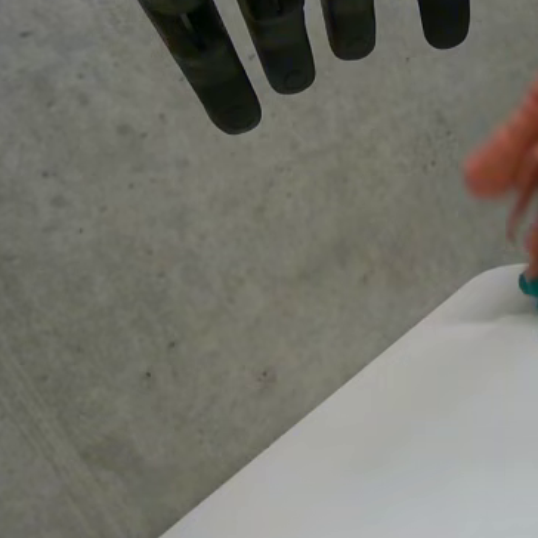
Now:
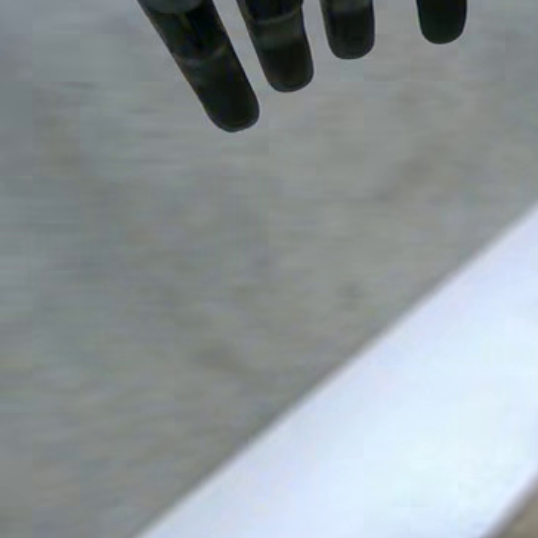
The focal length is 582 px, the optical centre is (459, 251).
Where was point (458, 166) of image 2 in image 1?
[387, 247]
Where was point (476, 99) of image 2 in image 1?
[408, 181]
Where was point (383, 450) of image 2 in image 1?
out of view
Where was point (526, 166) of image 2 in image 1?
[453, 248]
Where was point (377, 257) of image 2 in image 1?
[299, 340]
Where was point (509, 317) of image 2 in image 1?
[439, 413]
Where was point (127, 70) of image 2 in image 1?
[41, 131]
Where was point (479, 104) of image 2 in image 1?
[411, 186]
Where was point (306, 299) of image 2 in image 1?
[220, 384]
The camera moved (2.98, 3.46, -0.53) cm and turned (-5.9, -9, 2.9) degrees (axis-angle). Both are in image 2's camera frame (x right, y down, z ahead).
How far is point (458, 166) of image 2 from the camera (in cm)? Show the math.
In image 1: (387, 247)
Lens distortion: small
Corrected for the turn = (387, 247) rotated by (5.9, 9, -2.9) degrees = (477, 188)
Parallax in y = 188 - 166 = 22 px
Pixels from centre = 188 - 251 = -63 px
Depth = (focal length * move down - pixels from centre * move ahead) / parallax = (582 * 3.46 - (-63) * (-0.53)) / 22 = (2013.72 - 33.39) / 22 = 1980.33 / 22 = 90.0 cm
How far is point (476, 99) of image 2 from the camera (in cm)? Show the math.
In image 1: (408, 181)
Lens distortion: small
Corrected for the turn = (408, 181) rotated by (5.9, 9, -2.9) degrees = (494, 120)
Parallax in y = 120 - 99 = 21 px
Pixels from centre = 120 - 251 = -131 px
Depth = (focal length * move down - pixels from centre * move ahead) / parallax = (582 * 3.46 - (-131) * (-0.53)) / 21 = (2013.72 - 69.43) / 21 = 1944.29 / 21 = 92.6 cm
